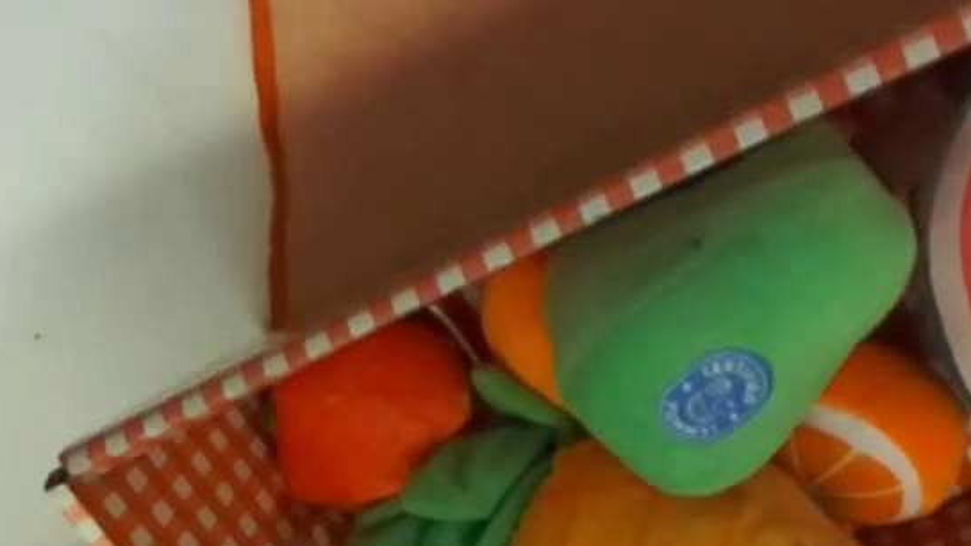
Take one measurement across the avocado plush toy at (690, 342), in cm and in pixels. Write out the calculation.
Physical span ≈ 8.0 cm
Endpoints: (564, 406), (912, 232)
Span in the image = √((912 - 564)² + (406 - 232)²) = 389 px
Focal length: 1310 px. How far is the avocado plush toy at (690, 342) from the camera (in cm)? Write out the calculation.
Depth = focal length · physical span / span in the image = 1310 · 8.0 / 389 = 26.9 cm
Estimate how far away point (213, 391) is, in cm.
28.7
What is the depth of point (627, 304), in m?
0.264
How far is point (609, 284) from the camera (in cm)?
27.0
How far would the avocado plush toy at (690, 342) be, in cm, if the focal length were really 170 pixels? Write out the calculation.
Depth = focal length · physical span / span in the image = 170 · 8.0 / 389 = 3.5 cm
